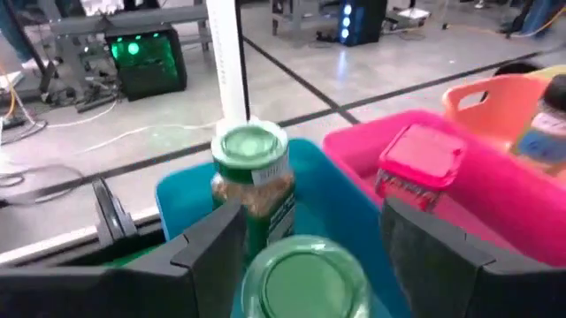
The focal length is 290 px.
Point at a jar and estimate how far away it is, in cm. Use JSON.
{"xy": [254, 177], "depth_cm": 15.5}
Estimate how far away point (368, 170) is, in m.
0.293
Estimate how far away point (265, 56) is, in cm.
304.5
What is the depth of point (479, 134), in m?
0.338
